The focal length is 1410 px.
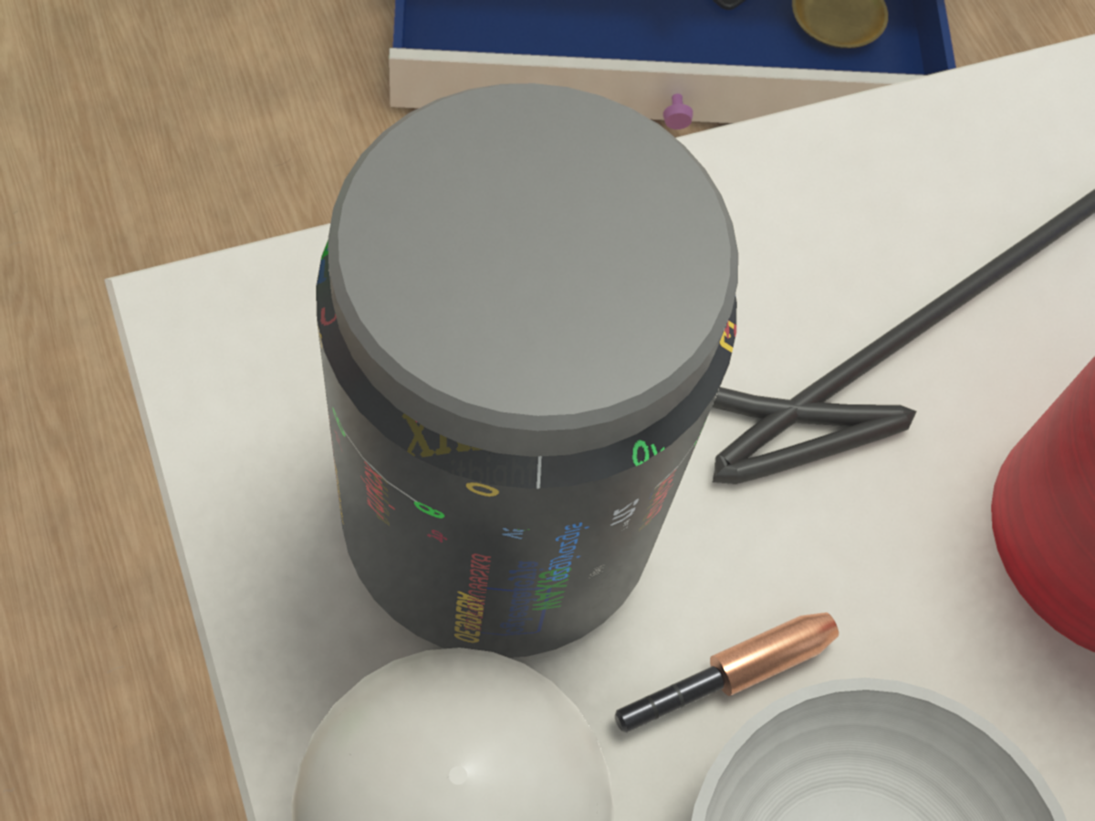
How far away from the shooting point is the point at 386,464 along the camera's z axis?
28.0 cm

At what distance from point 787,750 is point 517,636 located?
0.073 meters

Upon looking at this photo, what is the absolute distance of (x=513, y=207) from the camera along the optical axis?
0.887 feet

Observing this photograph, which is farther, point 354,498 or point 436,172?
point 354,498

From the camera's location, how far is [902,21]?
1408 mm

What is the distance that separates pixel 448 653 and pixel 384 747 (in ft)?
0.101

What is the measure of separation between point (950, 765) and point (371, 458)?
17.1cm

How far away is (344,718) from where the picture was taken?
0.990ft

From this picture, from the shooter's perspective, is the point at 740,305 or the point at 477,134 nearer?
the point at 477,134

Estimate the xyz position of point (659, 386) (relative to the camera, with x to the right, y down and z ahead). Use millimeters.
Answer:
(20, -4, 256)

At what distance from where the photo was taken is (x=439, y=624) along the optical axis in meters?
0.348

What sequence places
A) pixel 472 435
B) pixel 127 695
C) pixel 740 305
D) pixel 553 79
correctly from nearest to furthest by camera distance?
1. pixel 472 435
2. pixel 740 305
3. pixel 127 695
4. pixel 553 79

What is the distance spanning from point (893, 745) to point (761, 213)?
0.559 ft

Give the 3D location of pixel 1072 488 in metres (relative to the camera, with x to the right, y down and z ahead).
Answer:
(0.131, 0.019, 0.351)

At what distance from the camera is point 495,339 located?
10.12 inches

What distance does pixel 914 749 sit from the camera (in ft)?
1.163

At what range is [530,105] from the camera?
282 millimetres
